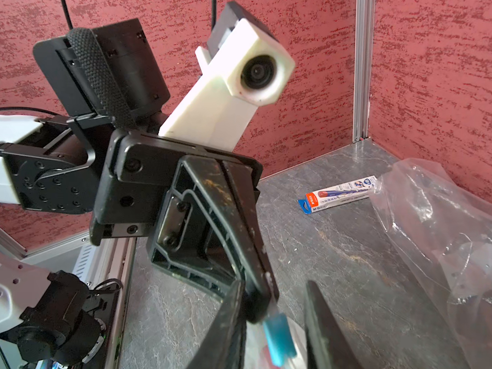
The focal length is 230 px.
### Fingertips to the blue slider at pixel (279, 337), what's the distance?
1.3 centimetres

